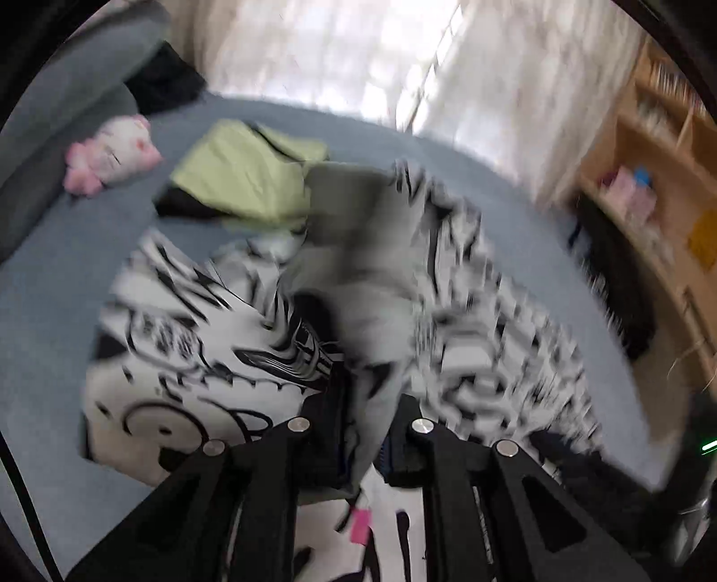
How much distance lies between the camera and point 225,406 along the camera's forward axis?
198mm

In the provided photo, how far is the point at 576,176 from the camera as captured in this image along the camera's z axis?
3.190 feet

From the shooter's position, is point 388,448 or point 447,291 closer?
point 388,448

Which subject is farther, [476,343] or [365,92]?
[365,92]

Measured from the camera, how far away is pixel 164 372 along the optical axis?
0.644 feet

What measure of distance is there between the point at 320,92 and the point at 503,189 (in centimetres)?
84.8

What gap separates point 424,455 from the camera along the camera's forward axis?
68 mm

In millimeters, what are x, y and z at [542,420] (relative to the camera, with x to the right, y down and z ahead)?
(254, 159, 292)

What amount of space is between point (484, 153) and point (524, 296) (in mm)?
986

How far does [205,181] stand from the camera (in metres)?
0.355

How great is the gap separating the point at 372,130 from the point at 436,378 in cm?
88.8

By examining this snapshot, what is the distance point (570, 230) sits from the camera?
1030 millimetres

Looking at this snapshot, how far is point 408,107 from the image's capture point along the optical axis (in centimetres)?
97.2

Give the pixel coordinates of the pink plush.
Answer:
(107, 154)

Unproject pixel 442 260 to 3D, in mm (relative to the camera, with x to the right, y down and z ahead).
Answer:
(138, -70, 430)

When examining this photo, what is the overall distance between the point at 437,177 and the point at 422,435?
777 mm

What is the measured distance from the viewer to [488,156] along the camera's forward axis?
109.0 centimetres

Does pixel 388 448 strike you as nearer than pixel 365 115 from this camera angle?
Yes
